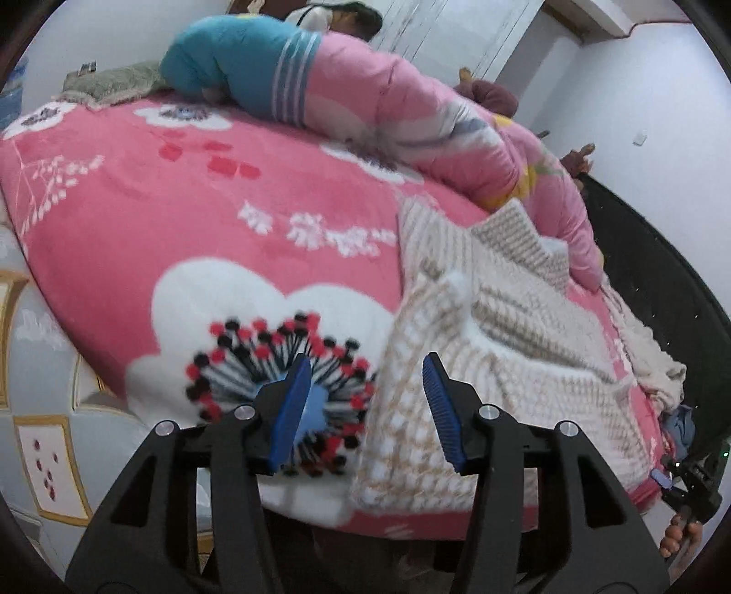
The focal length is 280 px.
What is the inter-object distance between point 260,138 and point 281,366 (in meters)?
0.452

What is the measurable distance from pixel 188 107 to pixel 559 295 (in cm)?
86.0

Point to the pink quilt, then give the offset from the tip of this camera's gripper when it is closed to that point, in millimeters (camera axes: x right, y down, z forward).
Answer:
(411,105), offset (98, -443, 386)

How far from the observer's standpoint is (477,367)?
0.693 ft

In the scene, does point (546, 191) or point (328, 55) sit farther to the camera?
point (546, 191)

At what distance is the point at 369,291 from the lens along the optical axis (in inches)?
9.78

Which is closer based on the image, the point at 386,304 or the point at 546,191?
the point at 386,304

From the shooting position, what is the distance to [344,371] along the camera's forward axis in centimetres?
17.9

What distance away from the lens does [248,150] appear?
365mm

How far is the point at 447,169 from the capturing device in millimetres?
642

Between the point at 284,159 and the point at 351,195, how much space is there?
133 mm

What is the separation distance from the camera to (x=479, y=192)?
0.676m

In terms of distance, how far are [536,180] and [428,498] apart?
30.89 inches

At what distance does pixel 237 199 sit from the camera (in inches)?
10.43

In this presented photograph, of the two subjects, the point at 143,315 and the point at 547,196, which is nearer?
the point at 143,315

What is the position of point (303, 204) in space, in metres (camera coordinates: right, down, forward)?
(-0.074, -0.102, 0.312)

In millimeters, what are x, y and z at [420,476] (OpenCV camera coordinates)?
(29, 99, 125)

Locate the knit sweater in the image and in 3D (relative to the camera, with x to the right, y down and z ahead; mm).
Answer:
(480, 347), at (99, 49, 230)

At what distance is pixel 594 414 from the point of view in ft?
0.774
